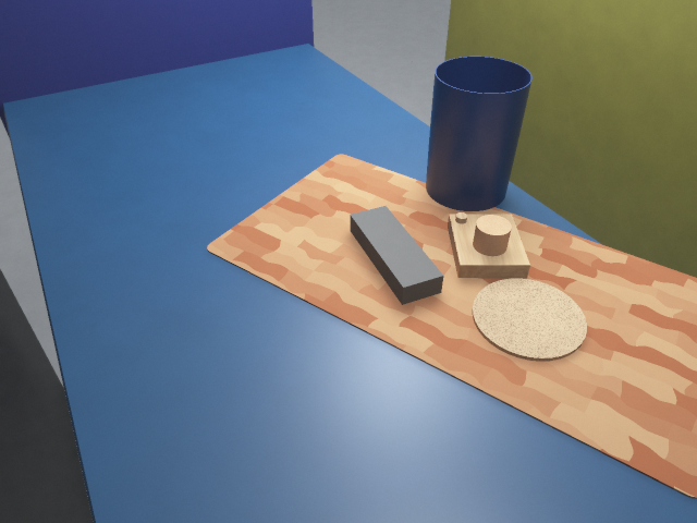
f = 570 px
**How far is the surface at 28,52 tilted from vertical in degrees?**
Approximately 0 degrees

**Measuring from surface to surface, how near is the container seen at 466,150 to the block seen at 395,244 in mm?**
Approximately 75 mm

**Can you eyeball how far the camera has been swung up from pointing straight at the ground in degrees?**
Approximately 50 degrees

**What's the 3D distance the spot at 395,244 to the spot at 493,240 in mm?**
Approximately 98 mm

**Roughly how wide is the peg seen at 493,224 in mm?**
Approximately 35 mm

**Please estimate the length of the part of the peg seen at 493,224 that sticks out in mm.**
Approximately 27 mm

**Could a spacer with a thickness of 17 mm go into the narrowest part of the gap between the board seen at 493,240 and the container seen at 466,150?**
Yes

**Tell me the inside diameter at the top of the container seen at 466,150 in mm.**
Approximately 101 mm

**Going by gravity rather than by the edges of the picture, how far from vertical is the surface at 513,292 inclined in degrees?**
Approximately 90 degrees

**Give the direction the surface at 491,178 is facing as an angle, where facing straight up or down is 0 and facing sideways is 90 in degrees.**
Approximately 89 degrees

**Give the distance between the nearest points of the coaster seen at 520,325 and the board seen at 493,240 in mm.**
Approximately 5 mm

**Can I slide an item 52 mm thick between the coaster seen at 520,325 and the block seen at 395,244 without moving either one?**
No

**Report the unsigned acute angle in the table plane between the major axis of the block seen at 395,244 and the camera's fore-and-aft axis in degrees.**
Approximately 23 degrees

